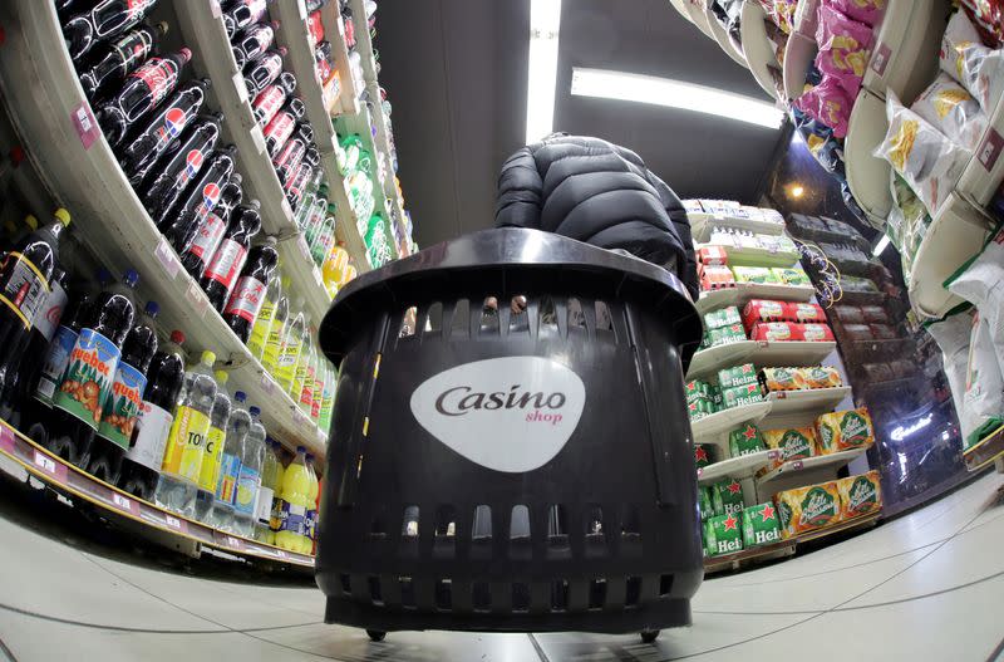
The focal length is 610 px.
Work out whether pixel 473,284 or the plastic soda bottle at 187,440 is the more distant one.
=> The plastic soda bottle at 187,440.
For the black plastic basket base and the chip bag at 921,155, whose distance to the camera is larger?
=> The chip bag.
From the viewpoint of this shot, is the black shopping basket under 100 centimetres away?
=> Yes.
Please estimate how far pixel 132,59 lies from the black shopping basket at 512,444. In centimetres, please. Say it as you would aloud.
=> One hundred three centimetres.
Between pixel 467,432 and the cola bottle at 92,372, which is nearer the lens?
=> Pixel 467,432.
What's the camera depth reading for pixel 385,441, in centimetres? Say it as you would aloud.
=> Sixty-three centimetres.
